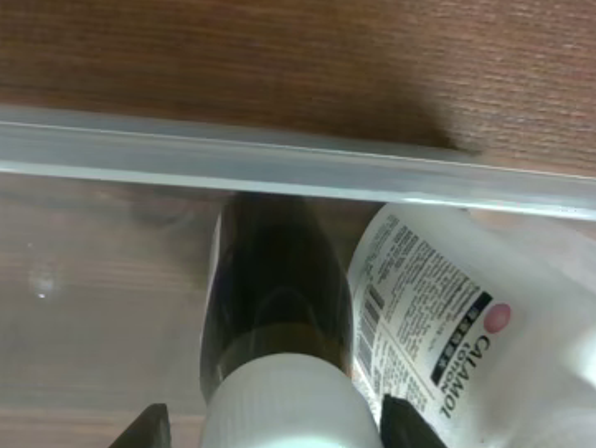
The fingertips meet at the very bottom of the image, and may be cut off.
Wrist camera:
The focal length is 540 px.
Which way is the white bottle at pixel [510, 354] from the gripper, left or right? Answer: right
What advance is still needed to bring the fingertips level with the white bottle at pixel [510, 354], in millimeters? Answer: 12
